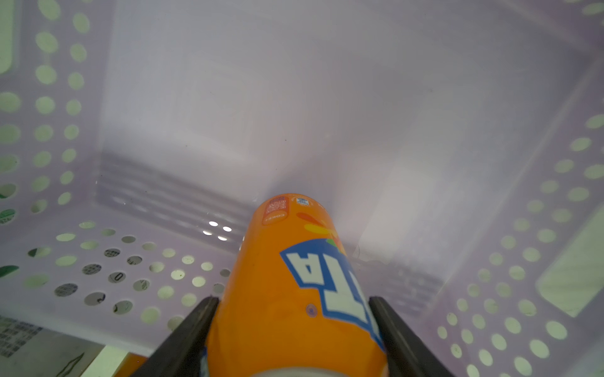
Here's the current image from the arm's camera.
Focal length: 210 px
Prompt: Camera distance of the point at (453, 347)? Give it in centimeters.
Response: Roughly 17.3 cm from the viewpoint.

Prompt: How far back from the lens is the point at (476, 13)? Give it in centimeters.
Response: Estimated at 13.5 cm.

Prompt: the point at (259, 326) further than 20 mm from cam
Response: yep

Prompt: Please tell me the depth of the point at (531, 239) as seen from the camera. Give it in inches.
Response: Close to 5.9 in.

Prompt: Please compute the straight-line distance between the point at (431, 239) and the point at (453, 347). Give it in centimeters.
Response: Close to 8.2 cm.

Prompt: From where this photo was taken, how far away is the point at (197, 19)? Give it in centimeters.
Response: The depth is 13.6 cm.

